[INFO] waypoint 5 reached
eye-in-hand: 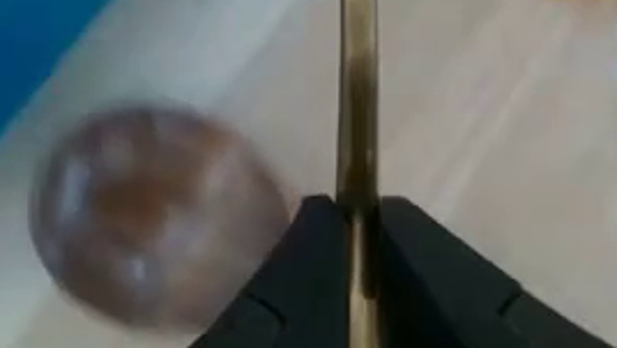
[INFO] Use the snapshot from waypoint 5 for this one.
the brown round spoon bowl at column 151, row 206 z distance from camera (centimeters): 19.5
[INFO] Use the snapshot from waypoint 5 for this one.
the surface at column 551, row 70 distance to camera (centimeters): 21.6
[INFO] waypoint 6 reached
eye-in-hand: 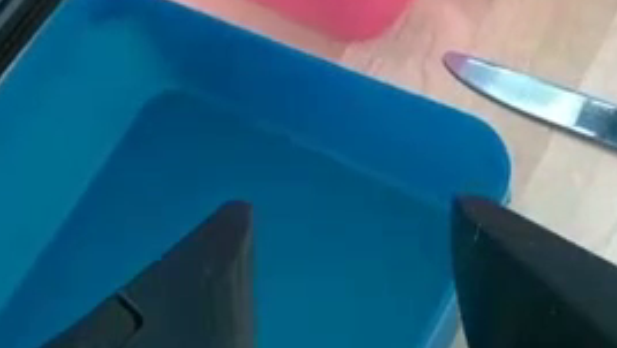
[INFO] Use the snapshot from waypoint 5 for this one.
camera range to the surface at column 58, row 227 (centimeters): 19.2
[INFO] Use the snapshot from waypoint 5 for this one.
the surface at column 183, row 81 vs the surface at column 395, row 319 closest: surface at column 395, row 319
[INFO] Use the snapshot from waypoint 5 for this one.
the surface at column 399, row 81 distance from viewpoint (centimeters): 21.5
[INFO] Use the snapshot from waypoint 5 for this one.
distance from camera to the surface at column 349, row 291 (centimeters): 7.8
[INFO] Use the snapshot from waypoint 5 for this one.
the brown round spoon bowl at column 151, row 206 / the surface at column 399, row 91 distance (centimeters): 7.7
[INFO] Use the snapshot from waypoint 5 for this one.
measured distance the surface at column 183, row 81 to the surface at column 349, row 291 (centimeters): 14.8
